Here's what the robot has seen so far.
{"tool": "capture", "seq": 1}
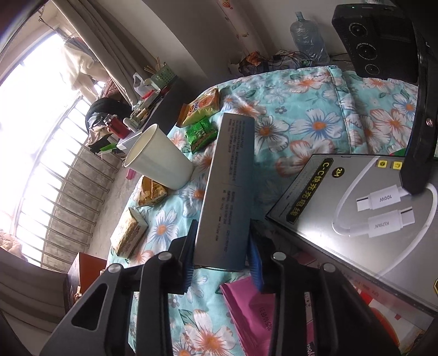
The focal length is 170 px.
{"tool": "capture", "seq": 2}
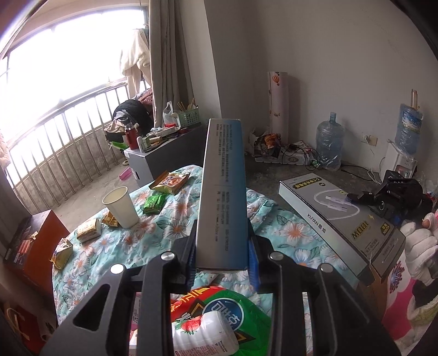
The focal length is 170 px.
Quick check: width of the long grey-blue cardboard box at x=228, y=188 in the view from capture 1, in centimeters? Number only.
3.2
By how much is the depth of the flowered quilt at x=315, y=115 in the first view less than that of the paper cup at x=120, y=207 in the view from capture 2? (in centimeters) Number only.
14.3
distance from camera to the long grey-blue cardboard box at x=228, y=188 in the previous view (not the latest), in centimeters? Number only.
11.4
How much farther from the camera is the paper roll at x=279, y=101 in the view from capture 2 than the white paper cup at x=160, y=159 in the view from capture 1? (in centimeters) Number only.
105.5
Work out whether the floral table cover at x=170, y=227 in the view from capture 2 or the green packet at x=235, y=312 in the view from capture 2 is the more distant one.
floral table cover
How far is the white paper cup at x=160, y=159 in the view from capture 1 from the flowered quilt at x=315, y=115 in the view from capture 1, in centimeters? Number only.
21.0
